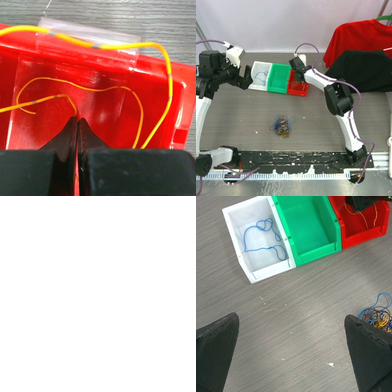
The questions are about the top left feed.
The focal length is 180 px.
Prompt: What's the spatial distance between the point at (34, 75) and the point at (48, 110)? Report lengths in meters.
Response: 0.033 meters

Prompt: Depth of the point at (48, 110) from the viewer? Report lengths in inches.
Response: 6.1 inches

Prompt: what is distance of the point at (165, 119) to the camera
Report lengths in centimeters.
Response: 9.7 centimeters

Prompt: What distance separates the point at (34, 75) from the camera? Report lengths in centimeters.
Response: 14.7 centimeters

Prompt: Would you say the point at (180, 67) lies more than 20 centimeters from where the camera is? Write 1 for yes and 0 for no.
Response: 0

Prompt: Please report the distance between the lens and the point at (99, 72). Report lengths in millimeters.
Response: 154 millimeters

